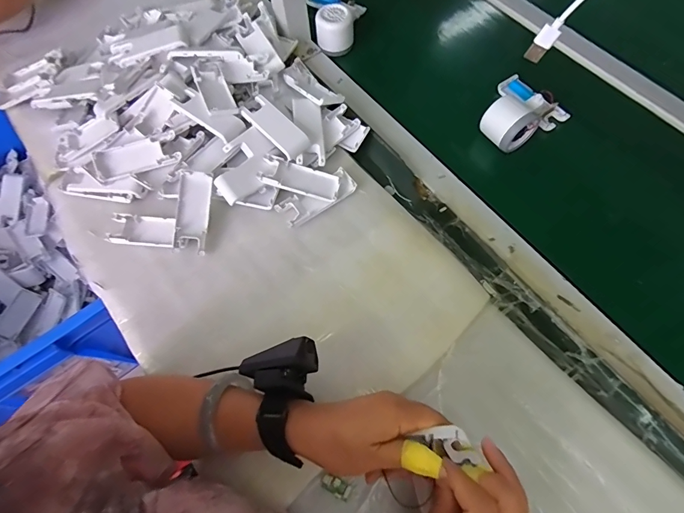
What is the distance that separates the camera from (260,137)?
50.1cm

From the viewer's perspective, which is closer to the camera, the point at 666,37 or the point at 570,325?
the point at 570,325

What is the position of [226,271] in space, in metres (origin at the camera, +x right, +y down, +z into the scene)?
(-0.141, 0.019, 0.463)

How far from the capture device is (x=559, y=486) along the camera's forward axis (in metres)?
0.371

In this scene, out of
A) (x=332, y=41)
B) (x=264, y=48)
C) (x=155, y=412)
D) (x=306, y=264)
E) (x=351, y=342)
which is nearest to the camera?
(x=155, y=412)

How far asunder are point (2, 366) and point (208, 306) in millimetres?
270

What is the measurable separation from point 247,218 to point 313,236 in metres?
0.090

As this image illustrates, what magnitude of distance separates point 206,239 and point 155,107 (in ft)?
0.665

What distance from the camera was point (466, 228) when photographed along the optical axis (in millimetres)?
479

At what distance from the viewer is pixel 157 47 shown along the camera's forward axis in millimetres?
545

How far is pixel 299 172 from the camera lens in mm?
493

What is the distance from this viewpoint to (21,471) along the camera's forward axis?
243 mm

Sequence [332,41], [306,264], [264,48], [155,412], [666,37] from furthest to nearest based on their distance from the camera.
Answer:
[666,37] → [332,41] → [264,48] → [306,264] → [155,412]

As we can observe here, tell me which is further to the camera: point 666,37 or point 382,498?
point 666,37

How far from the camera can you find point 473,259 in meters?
0.461

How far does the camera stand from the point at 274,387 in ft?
1.069

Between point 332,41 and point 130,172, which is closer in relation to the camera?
point 130,172

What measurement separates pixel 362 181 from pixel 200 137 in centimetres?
22.5

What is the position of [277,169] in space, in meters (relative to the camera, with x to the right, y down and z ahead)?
(-0.081, -0.111, 0.483)

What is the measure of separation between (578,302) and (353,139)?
0.342 m

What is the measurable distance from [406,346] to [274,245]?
0.650 feet

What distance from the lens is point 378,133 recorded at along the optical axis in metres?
0.524

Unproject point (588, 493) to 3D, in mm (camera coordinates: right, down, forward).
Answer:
(237, 228, 366)
